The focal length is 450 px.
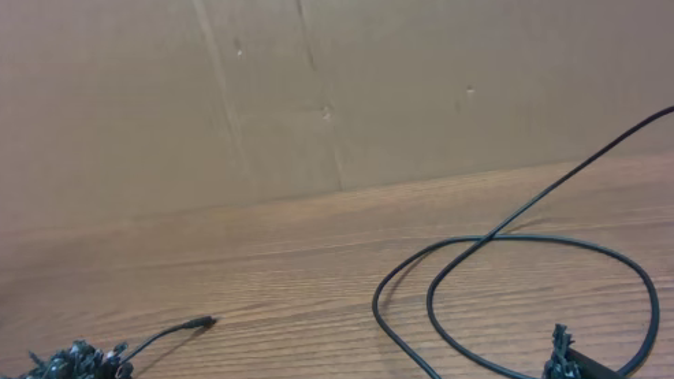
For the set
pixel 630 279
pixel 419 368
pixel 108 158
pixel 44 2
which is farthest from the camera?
pixel 108 158

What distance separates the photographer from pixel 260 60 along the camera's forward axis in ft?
2.004

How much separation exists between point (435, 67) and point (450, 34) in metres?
0.042

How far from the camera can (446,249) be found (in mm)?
455

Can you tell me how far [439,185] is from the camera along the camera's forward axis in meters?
0.596

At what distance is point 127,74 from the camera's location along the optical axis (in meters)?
0.659

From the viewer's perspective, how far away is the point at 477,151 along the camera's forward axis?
1.963 feet

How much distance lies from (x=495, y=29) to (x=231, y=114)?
37.1 cm

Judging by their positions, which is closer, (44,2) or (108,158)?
(44,2)

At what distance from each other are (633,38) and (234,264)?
530 millimetres

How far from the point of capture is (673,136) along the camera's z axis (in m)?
0.539

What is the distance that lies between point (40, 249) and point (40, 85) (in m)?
0.270

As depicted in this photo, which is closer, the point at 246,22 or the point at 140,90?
the point at 246,22

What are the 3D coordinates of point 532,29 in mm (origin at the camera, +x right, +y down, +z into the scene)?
(230, -188, 528)

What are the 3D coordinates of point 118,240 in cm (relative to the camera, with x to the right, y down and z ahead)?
(-34.4, 8.0, 68.9)

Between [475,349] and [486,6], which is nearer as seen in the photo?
[475,349]

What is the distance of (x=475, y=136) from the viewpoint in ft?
1.939

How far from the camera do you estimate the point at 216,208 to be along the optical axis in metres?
0.713

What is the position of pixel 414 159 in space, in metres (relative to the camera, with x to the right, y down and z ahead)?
(0.108, -0.041, 0.621)

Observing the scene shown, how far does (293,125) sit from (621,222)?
41.6cm

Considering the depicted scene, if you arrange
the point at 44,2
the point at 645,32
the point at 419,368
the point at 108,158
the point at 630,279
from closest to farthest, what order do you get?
the point at 419,368 → the point at 630,279 → the point at 645,32 → the point at 44,2 → the point at 108,158

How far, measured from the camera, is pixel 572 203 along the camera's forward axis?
1.575 feet

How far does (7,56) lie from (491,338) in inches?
31.29
